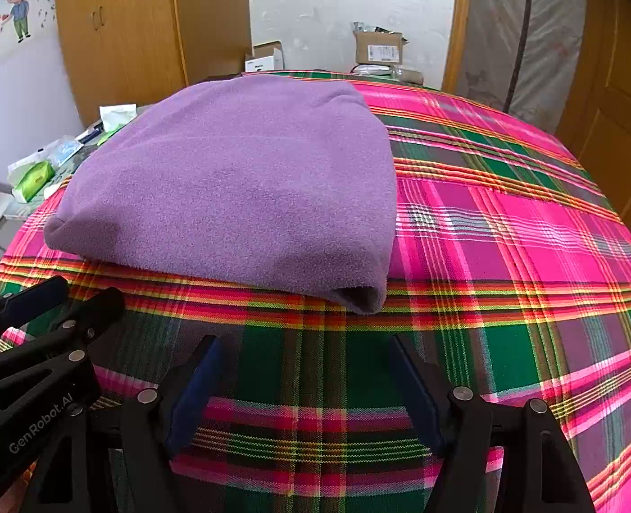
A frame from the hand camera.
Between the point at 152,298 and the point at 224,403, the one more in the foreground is the point at 224,403.
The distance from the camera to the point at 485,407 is 0.06 metres.
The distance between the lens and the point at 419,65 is 0.98 metres.
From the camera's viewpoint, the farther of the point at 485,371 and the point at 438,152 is the point at 438,152.
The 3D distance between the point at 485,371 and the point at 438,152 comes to 0.21 metres.
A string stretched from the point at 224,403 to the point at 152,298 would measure 0.07 metres.
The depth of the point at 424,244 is 0.16 metres.
